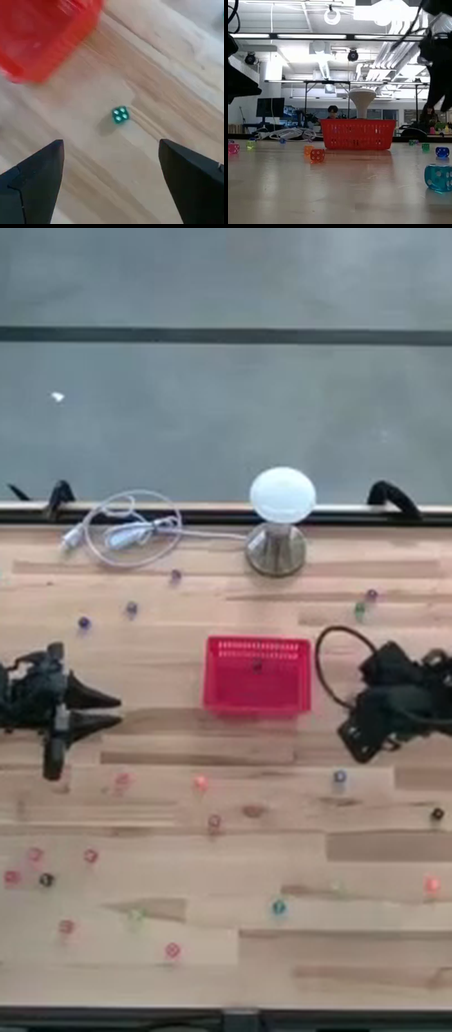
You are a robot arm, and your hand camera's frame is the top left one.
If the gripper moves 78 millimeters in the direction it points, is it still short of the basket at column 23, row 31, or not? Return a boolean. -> True
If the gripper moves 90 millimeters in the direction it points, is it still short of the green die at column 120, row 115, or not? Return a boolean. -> False
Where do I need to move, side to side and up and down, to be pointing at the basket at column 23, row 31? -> 85 millimeters to the left / 61 millimeters up
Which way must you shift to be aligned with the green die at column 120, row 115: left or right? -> Right
